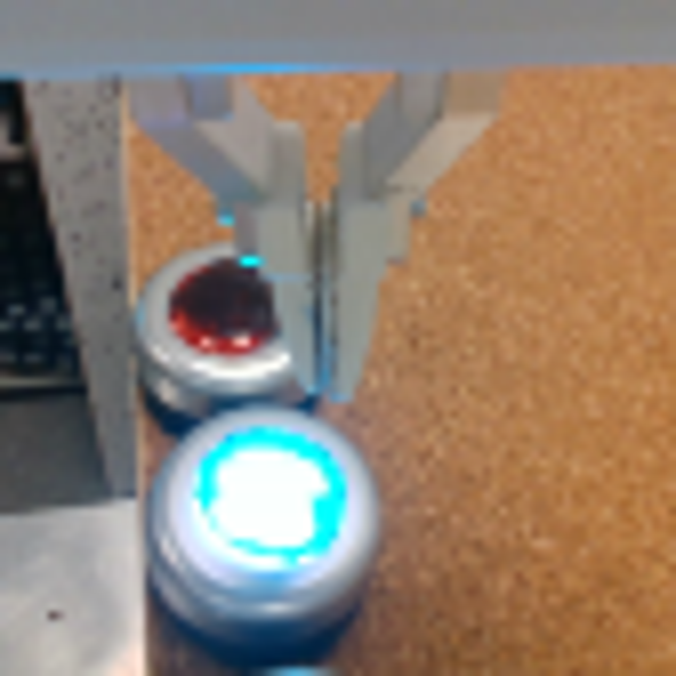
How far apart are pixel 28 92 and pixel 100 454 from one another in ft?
3.096

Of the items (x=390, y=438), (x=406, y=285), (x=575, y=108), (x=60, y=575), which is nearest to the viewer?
(x=390, y=438)

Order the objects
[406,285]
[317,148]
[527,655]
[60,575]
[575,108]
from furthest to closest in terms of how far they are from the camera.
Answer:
[60,575]
[575,108]
[317,148]
[406,285]
[527,655]

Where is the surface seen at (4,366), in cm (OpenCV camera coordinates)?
(-74.3, 5.9, 185.4)

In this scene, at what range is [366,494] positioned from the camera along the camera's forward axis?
250 millimetres

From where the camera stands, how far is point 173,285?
0.289 m

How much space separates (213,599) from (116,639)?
1.712 ft

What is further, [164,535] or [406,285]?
[406,285]

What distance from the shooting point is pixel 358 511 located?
0.245 metres

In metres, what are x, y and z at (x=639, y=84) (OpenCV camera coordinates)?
(0.162, -0.141, 0.471)

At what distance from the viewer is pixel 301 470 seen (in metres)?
0.247

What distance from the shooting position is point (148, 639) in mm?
253

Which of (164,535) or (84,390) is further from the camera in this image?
(84,390)

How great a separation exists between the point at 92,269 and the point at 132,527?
0.630 metres

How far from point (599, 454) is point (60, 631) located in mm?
541

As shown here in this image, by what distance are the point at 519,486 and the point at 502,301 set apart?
88mm

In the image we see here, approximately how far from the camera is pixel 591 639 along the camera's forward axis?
266 mm

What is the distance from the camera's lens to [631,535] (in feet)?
0.953

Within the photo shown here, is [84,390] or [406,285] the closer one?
[406,285]

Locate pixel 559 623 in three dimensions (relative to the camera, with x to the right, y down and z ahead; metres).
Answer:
(0.067, 0.090, 0.268)

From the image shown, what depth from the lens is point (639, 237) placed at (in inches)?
15.26

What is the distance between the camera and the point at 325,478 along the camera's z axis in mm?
247

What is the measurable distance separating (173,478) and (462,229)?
19.4cm
